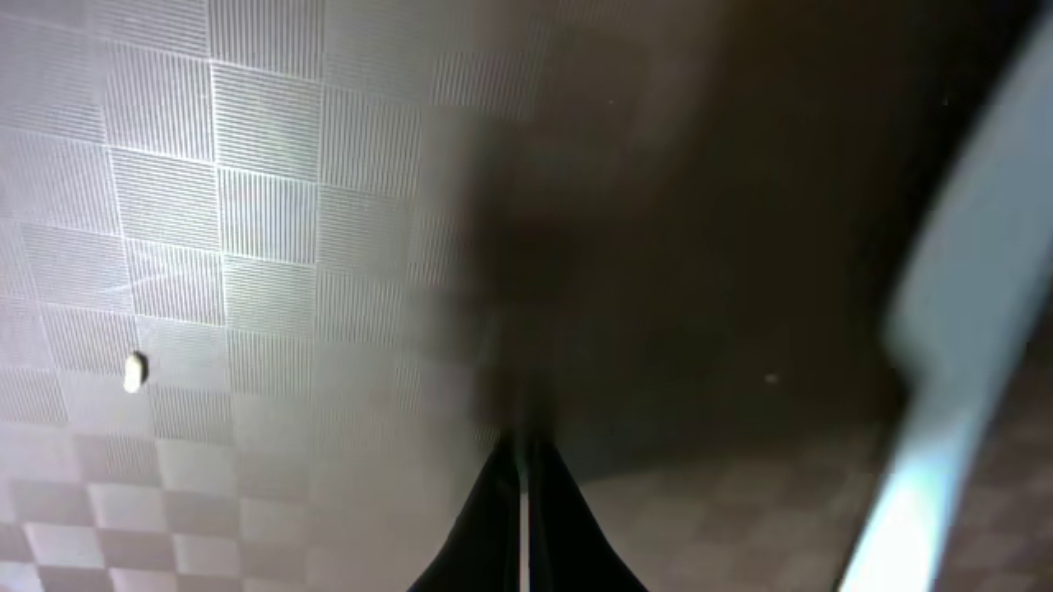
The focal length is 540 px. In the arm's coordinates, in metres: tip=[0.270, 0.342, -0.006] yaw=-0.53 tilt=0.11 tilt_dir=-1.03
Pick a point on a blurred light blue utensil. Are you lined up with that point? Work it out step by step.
Blurred light blue utensil: at (963, 313)
Where the gripper would land: (520, 489)
Error right in the image ~ 0.071 m
Error up in the image ~ 0.033 m
Image right, in the arm's axes = (cos(yaw), sin(yaw)) = (cos(-0.53), sin(-0.53)) = (0.863, -0.506)
Image up, in the arm's axes = (-sin(yaw), cos(yaw)) = (0.506, 0.863)
Move = error right * image right + error up * image up = 0.071 * (0.863, -0.506) + 0.033 * (0.506, 0.863) = (0.078, -0.007) m
Goal = tip + move = (0.270, 0.342) + (0.078, -0.007) = (0.348, 0.335) m
Distance to move = sqrt(0.078**2 + (-0.007)**2) = 0.078 m
Lined up (within 0.02 m)? 0.078 >= 0.02, so no
